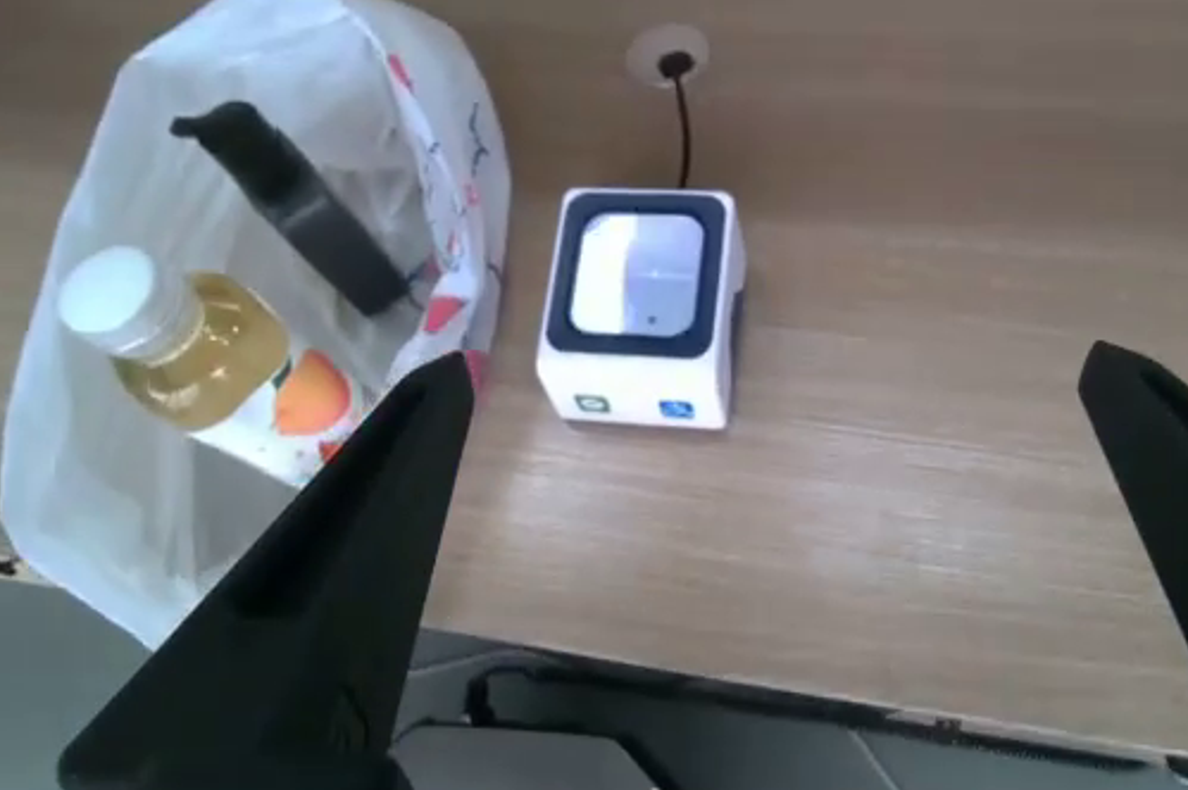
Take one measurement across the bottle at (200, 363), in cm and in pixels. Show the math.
Physical size ≈ 6.0 cm
Opposite edges: (156, 415), (258, 298)
Size in pixels = sqrt((258 - 156)^2 + (415 - 298)^2) = 155 px
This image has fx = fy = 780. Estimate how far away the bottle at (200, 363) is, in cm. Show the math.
Distance = focal length * physical size / size in pixels = 780 * 6.0 / 155 = 30.2 cm
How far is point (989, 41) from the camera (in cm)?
51.6
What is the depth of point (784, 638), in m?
0.375
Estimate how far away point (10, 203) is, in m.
0.554
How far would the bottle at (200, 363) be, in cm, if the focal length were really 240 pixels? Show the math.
Distance = focal length * physical size / size in pixels = 240 * 6.0 / 155 = 9.3 cm
